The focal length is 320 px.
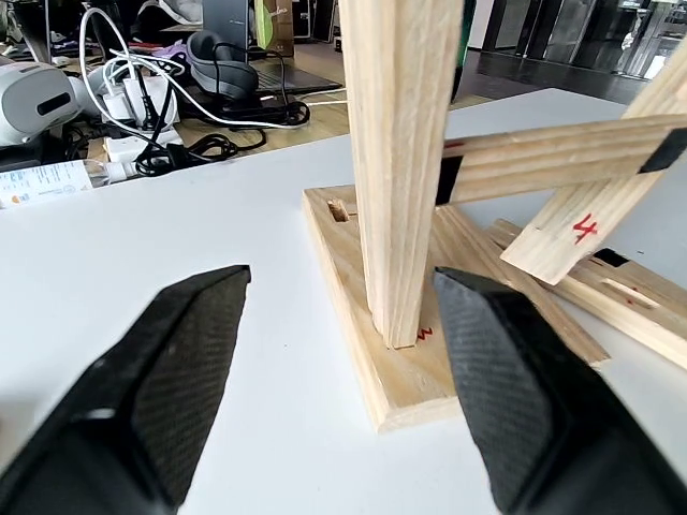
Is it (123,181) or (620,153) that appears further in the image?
(123,181)

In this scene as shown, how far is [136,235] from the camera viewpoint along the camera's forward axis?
318 millimetres

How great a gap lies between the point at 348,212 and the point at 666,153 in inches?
8.42

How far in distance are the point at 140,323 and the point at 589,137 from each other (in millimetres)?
177

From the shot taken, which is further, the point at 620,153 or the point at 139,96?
the point at 139,96

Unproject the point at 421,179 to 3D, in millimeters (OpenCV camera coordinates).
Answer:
(30, -33, 121)

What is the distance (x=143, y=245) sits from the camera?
0.31m

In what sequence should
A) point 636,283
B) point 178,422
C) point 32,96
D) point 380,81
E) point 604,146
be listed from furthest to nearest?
point 32,96 > point 636,283 > point 604,146 > point 380,81 > point 178,422

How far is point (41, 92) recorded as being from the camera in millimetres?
396

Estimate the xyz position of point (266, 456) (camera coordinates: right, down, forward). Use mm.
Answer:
(-40, 100, 173)

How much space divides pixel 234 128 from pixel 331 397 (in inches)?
21.40

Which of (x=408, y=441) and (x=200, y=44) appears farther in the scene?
(x=200, y=44)

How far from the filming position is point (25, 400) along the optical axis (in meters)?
0.19

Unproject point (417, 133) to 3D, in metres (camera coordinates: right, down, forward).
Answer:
(0.025, -0.044, 0.107)

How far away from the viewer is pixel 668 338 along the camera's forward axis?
22.8 centimetres

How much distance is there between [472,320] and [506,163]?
0.09 m

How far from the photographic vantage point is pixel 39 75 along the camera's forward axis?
0.40m

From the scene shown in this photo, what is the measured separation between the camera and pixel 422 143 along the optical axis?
4.34 inches

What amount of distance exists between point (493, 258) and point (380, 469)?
0.553ft

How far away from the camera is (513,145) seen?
132 mm

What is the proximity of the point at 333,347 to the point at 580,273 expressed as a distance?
0.21m

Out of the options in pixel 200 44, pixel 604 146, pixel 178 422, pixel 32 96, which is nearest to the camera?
pixel 178 422

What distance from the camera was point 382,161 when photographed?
0.12 m
